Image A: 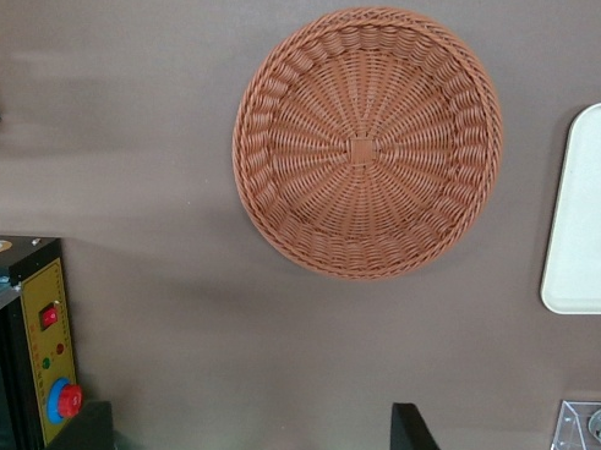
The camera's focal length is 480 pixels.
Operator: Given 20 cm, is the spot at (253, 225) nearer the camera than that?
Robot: No
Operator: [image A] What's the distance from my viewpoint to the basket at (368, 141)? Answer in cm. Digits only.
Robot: 56.6
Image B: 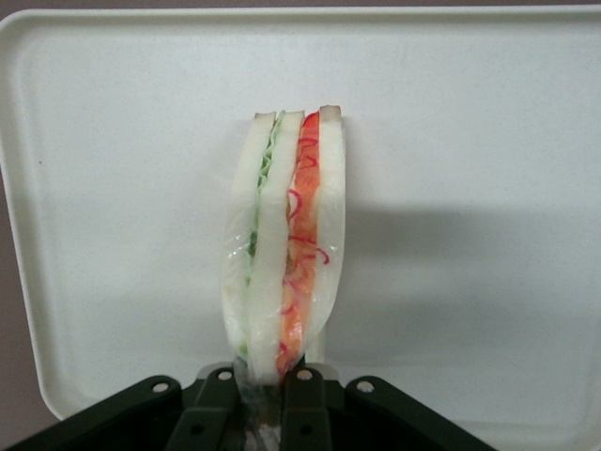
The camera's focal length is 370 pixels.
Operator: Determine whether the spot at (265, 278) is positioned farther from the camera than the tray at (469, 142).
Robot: No
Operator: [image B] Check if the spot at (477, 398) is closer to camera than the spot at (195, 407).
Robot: No
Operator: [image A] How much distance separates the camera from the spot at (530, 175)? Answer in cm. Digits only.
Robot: 58.7
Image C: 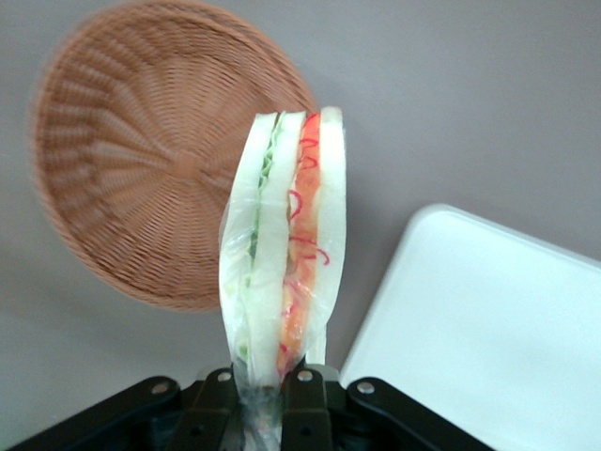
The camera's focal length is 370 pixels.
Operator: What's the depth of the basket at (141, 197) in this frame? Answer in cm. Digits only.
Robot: 40.0
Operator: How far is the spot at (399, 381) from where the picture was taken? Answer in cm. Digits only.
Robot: 44.5
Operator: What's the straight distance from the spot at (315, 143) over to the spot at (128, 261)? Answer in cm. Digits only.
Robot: 32.0
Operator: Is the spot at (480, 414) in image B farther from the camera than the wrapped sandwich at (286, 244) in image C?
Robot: Yes
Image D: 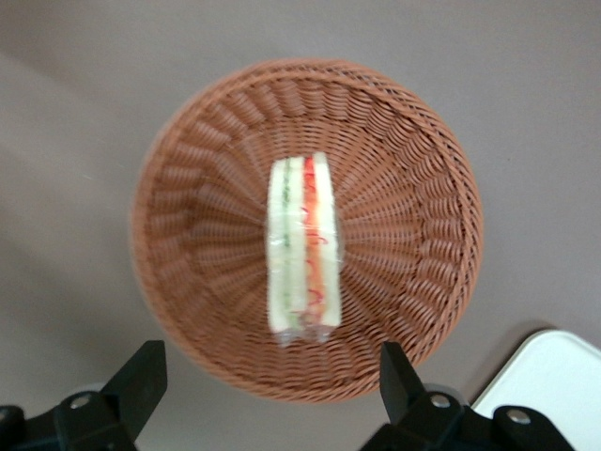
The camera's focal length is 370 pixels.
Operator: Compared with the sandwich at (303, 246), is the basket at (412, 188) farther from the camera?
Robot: Yes
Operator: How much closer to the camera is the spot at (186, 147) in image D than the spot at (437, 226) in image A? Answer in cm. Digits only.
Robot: 26.1
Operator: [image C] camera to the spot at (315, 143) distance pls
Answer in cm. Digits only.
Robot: 15.5
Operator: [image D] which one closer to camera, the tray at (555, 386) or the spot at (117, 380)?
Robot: spot at (117, 380)
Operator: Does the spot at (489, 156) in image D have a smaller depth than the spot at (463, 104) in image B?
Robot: No
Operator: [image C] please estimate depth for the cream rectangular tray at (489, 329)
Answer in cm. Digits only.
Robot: 41.8
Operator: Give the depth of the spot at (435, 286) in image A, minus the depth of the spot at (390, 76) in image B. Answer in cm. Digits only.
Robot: 42.5
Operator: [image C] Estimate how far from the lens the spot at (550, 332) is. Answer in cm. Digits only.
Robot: 41.3
